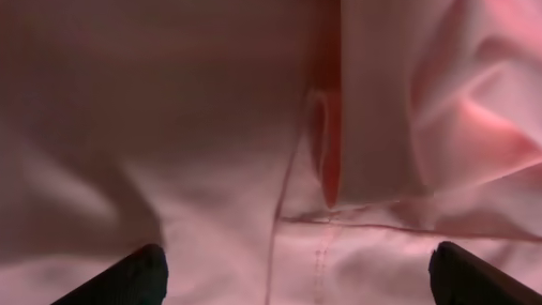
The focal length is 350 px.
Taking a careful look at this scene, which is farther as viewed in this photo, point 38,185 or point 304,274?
point 304,274

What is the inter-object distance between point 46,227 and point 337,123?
83mm

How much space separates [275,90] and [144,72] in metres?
0.033

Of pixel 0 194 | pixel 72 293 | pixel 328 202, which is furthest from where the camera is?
pixel 328 202

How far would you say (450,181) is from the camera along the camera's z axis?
0.384 ft

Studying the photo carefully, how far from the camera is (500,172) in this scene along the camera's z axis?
12.0 cm

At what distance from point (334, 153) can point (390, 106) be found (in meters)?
0.021

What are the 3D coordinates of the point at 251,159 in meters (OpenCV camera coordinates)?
(-0.005, 0.002, 0.100)

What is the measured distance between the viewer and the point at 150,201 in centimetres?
9.8

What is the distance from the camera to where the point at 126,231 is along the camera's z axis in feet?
0.327

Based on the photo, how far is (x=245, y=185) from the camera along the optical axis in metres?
0.102

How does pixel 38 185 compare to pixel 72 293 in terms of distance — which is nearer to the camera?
pixel 72 293

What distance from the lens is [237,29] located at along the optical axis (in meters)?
0.087

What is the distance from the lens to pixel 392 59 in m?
0.095

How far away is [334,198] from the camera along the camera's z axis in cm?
10.9

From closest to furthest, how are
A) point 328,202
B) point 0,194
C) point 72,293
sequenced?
point 72,293, point 0,194, point 328,202

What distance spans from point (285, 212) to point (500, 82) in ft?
0.266

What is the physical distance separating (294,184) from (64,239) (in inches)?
2.50

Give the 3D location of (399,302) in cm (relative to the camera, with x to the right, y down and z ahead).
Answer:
(4.9, 5.7, 13.1)

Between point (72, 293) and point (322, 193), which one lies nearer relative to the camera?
point (72, 293)

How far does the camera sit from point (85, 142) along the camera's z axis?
90 millimetres

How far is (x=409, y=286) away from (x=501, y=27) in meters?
0.096

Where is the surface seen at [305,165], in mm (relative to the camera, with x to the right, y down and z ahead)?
(11, 4, 104)
